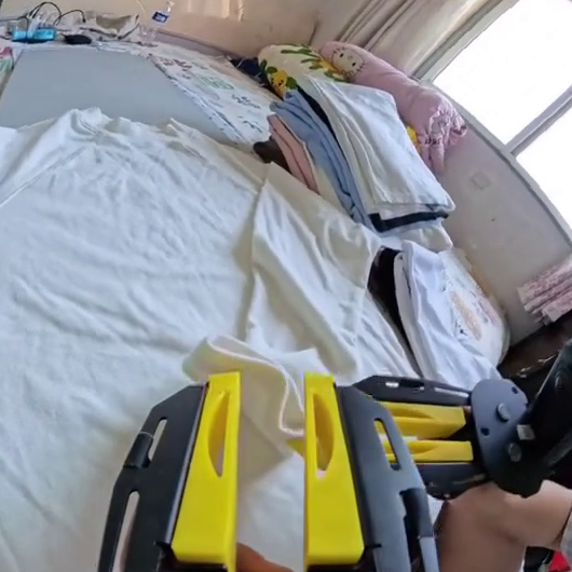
The surface at (504, 352) is at a depth of 149.6 cm.
From the viewpoint of this photo, the surface at (14, 332) is 21.2 cm away.
From the look of it, the surface at (242, 275) is 42.9 cm from the camera.
